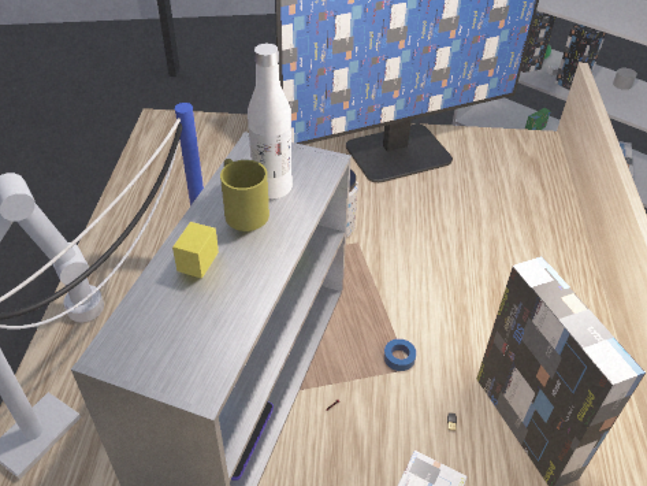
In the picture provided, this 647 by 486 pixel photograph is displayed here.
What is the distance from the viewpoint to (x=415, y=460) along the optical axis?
2.843 feet

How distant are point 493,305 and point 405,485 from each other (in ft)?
1.750

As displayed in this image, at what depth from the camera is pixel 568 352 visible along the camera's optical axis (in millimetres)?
902

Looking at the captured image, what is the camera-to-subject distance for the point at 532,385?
1.008 metres

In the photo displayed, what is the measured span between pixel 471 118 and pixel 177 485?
1901 mm

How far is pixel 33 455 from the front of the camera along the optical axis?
103.6 cm

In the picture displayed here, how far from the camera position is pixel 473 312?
128.0cm

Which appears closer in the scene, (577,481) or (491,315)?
(577,481)

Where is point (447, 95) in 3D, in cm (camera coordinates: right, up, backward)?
(28.6, 34.0, -154.6)

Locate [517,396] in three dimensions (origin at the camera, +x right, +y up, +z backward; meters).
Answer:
(0.301, -0.238, -1.059)

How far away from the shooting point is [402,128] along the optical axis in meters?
1.576

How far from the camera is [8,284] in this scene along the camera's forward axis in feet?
8.292

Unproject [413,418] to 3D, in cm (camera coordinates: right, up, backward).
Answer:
(14.9, -29.0, -112.0)

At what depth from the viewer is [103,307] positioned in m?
1.259

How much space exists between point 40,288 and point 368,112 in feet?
5.379

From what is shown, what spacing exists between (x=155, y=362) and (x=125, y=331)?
0.206 ft

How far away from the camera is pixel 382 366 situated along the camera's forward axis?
46.85 inches

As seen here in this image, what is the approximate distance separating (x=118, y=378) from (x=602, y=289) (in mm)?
963

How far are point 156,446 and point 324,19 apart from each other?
84.9cm
